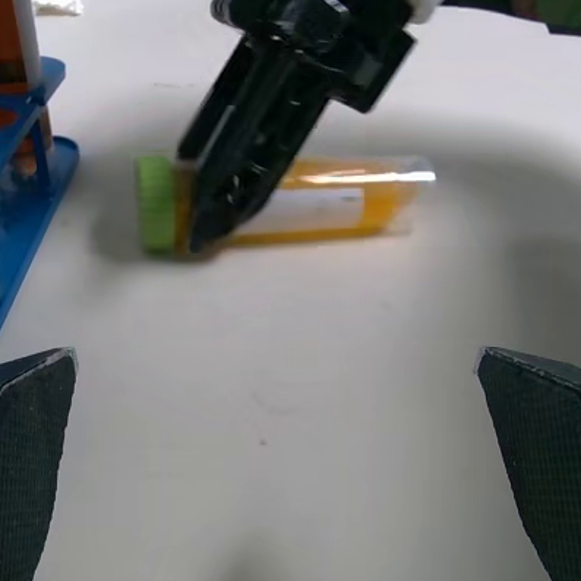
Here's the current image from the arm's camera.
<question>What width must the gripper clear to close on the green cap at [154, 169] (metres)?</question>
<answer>Best guess: 0.014 metres.</answer>
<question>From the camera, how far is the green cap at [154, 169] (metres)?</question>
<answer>That's 0.215 metres.</answer>
